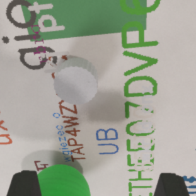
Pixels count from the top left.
**Depth of the surface at x=26, y=166 from the viewer (millimetres)? Roughly is fine.**
About 232 mm.

**How far is the surface at x=51, y=173 from me, looking through this camera (millimetres)? Roughly is fine.**
About 197 mm.

**What's the depth to the cap at x=76, y=81 (millimetres)? Roughly is fine.**
About 160 mm.

**depth of the surface at x=180, y=48
Use millimetres. Roughly is fine.**
About 161 mm.

